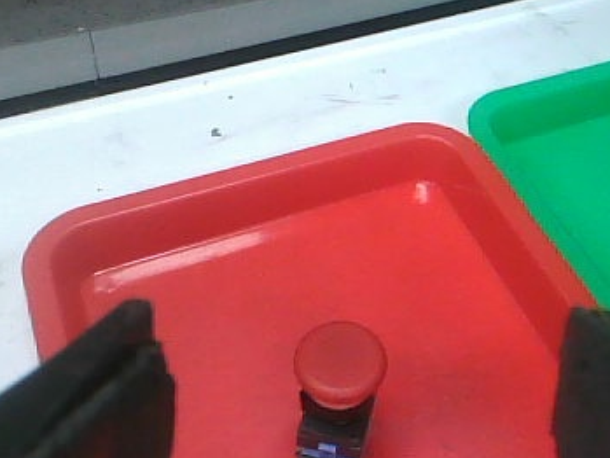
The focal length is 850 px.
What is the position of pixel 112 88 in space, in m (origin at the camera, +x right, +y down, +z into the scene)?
(-0.128, -0.095, 0.582)

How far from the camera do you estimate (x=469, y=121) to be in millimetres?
527

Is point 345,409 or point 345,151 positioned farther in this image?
point 345,151

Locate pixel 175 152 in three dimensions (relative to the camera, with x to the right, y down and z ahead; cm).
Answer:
(-8.0, -4.8, 54.0)

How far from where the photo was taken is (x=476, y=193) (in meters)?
0.489

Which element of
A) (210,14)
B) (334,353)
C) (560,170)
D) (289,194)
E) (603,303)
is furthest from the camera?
(210,14)

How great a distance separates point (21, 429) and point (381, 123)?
19.27 inches

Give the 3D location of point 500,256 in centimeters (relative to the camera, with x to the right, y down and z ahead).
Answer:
(10.9, 1.5, 47.2)

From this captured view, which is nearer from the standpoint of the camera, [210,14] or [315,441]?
[315,441]

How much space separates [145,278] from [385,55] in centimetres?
24.6

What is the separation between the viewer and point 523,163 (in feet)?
1.758

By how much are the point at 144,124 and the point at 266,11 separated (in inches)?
4.49

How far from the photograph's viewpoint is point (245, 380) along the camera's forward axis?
432mm

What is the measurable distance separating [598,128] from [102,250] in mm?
324

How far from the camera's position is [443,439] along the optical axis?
1.348ft

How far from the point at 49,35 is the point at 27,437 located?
18.89 inches

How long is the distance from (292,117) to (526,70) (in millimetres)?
173

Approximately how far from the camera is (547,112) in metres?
0.549

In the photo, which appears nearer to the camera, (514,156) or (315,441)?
(315,441)

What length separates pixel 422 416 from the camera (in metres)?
0.418

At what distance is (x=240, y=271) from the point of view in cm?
47.8

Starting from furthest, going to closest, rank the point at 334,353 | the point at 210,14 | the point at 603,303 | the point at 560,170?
the point at 210,14, the point at 560,170, the point at 603,303, the point at 334,353

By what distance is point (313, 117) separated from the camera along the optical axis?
1.844ft
